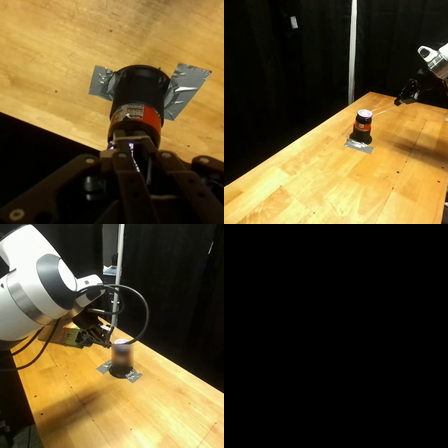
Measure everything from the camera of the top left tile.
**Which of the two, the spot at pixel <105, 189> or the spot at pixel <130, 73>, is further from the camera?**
spot at pixel <130, 73>

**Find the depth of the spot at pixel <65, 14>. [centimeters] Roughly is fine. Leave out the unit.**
30

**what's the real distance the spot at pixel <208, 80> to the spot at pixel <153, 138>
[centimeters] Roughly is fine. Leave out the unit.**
14

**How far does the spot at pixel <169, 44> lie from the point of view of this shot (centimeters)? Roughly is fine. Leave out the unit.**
32

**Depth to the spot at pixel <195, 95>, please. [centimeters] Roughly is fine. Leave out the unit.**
38

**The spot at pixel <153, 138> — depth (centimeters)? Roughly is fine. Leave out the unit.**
29

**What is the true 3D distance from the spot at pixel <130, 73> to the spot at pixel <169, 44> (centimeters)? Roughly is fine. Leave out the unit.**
7

